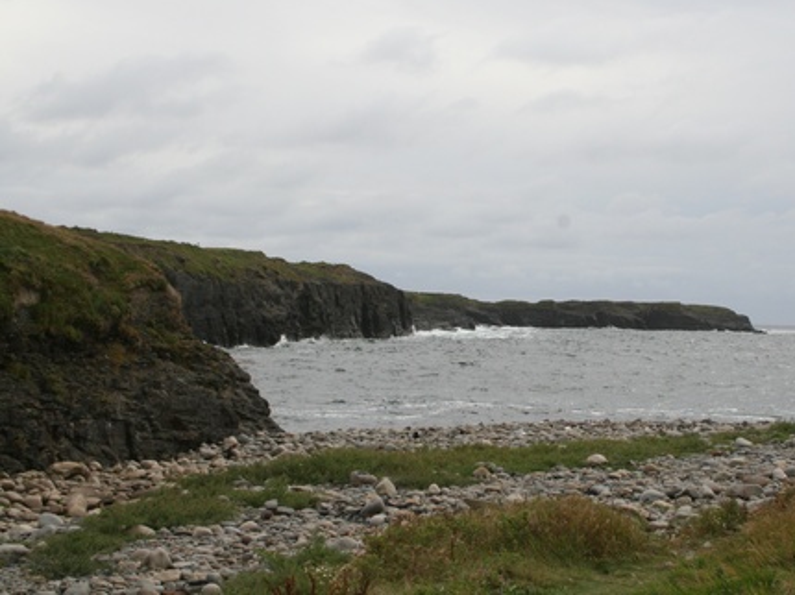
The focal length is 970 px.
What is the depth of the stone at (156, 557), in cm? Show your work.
Edge pixels: (143, 562), (172, 562)
Real size ≈ 36.2 cm
Size in pixels = 172 − 143 = 29 px
Depth = focal length × real size ÷ size in pixels = 970 × 36.2 ÷ 29 = 1210.8 cm
